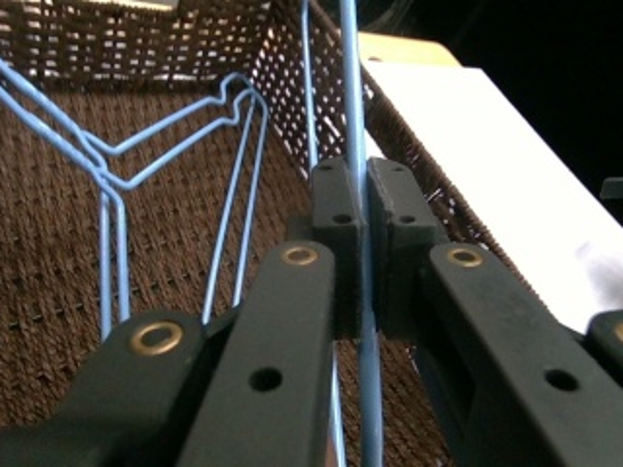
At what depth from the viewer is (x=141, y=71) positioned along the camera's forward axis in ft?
1.17

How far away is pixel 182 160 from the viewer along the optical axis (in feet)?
1.09

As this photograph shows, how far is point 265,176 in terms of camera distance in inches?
14.30

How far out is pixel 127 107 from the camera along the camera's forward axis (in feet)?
1.12

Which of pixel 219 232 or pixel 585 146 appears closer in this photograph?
pixel 219 232

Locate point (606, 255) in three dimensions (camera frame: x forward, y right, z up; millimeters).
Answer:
(570, 415, -31)

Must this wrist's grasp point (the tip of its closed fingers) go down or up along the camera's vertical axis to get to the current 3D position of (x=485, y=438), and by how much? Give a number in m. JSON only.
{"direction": "down", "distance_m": 0.034}

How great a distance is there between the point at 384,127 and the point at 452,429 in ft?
0.82

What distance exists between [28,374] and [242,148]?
0.22m

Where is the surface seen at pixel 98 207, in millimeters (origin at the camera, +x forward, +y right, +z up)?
(281, -138, 17)

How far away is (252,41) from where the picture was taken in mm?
388

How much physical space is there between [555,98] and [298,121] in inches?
47.96

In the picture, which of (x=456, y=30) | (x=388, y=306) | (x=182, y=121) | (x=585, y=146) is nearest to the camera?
(x=388, y=306)

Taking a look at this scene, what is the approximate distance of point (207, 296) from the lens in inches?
10.88

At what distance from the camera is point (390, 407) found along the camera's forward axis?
11.29 inches

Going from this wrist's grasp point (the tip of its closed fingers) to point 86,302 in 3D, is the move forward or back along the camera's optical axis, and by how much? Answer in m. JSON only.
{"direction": "forward", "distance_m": 0.137}

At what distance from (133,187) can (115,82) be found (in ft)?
0.38

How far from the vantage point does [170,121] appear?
0.30 meters

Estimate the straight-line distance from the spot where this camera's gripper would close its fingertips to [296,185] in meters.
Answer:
0.27

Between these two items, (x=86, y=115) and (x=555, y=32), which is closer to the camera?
(x=86, y=115)

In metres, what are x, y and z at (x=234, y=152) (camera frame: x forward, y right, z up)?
(0.363, -0.065, 0.069)

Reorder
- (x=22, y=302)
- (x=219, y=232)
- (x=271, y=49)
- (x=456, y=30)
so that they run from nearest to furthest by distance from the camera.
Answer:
(x=22, y=302), (x=219, y=232), (x=271, y=49), (x=456, y=30)

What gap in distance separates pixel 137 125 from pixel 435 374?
322 mm

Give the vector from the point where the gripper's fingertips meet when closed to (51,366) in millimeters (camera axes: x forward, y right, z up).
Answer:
(112, -141, -72)

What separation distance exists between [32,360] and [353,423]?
18.3cm

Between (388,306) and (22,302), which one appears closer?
(388,306)

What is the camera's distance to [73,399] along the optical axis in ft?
0.17
